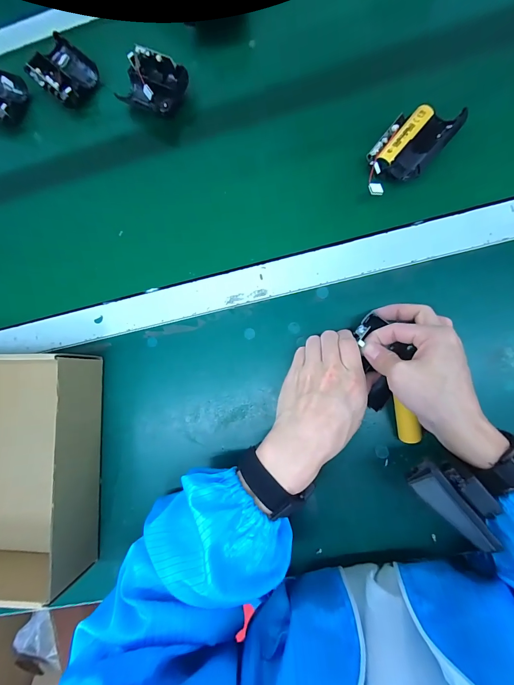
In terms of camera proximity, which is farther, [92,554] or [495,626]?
[92,554]

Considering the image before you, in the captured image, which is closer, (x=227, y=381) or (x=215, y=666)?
(x=215, y=666)

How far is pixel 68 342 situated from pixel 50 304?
2.649ft

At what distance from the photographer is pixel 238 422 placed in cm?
35.0

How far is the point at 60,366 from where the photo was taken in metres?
0.31

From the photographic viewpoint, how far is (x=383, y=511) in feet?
1.06

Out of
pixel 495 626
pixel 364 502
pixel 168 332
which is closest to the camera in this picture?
pixel 495 626

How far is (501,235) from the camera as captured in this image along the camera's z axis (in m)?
0.33

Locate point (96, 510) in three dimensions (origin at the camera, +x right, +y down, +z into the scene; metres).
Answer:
(-0.185, 0.195, 0.359)

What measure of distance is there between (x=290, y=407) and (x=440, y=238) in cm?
24.8

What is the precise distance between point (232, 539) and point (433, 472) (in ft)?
0.54

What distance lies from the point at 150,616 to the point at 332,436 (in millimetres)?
193

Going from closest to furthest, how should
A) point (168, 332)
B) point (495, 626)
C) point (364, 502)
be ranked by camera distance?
point (495, 626) → point (364, 502) → point (168, 332)

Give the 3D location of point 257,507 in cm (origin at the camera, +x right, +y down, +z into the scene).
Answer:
(0.1, 13.3, 25.1)

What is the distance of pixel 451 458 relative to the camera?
0.26 meters

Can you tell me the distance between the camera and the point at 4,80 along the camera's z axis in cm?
42.1

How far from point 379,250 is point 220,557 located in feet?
1.09

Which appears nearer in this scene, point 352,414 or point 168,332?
point 352,414

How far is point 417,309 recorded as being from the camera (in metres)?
0.31

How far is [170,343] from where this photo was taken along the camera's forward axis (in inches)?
14.54

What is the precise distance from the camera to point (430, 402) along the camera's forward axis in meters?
0.24

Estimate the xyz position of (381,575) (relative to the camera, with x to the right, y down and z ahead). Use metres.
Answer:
(0.111, 0.207, 0.275)

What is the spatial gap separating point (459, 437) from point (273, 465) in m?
0.14
